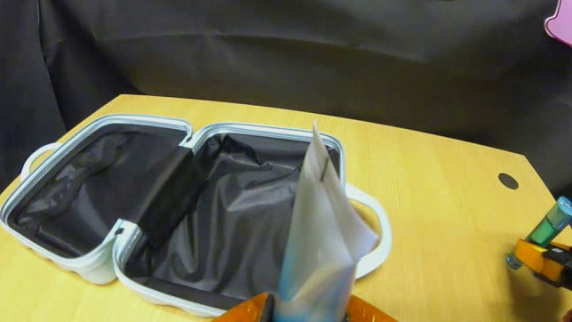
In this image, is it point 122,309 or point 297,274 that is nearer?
point 297,274

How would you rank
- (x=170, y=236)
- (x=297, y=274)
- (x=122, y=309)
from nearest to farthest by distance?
(x=297, y=274) → (x=122, y=309) → (x=170, y=236)

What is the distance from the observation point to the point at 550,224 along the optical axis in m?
0.22

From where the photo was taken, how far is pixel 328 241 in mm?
84

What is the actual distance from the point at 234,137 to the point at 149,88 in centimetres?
36.7

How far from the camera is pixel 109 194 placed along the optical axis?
1.057ft

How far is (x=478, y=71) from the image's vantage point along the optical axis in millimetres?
462

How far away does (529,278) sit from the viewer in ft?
0.87

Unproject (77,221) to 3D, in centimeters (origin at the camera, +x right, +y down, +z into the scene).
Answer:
(-26.0, 7.8, 27.4)

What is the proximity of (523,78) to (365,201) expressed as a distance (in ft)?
1.63

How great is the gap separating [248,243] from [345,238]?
0.26m

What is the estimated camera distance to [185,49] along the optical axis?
22.02 inches

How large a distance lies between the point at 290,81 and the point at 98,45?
20.70 inches

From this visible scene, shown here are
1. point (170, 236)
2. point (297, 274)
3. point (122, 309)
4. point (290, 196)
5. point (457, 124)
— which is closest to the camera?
point (297, 274)

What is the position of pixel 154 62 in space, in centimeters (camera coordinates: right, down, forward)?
(-31.3, -26.6, 58.9)

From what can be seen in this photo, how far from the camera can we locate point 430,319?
0.24m

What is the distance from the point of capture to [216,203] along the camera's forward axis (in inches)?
14.52

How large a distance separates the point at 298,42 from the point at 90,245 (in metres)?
0.51

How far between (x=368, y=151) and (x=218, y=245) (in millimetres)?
339

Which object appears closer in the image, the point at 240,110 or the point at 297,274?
the point at 297,274

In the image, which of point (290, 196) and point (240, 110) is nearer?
point (290, 196)

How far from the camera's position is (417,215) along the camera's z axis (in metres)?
0.38

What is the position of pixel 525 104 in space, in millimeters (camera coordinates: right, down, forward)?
(542, -161, 470)
